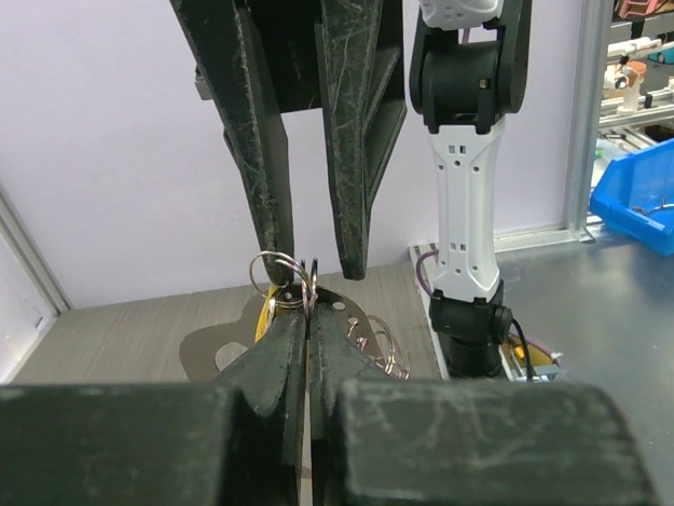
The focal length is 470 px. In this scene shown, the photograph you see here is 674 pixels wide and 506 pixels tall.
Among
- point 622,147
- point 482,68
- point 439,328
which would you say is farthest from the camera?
point 622,147

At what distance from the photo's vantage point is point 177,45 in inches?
27.09

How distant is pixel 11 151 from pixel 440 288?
29.88 inches

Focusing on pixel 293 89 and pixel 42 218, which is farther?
pixel 42 218

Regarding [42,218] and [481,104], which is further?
[42,218]

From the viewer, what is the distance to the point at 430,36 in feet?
1.363

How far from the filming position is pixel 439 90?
423 millimetres

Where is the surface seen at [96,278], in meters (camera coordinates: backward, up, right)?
(-0.915, -0.052, -0.487)

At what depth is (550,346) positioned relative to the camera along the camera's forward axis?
636mm

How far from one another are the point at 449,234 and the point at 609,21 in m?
0.450

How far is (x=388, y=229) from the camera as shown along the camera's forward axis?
86.2 centimetres

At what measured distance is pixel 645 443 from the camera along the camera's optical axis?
0.503 meters

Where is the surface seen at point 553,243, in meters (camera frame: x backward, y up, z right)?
(-0.829, 0.017, 0.377)

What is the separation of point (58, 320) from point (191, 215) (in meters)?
0.364

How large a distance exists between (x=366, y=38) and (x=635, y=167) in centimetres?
85.6

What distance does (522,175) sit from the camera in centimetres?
80.9

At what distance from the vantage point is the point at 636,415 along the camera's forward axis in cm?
53.2

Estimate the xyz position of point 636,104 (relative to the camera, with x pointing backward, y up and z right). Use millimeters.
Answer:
(-1215, 379, 761)

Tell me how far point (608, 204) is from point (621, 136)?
1.495 ft

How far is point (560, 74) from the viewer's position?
72.3 cm

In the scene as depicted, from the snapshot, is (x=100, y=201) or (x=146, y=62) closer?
(x=146, y=62)

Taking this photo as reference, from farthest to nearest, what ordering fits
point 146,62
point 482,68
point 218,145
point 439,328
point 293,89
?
point 218,145 → point 146,62 → point 439,328 → point 482,68 → point 293,89
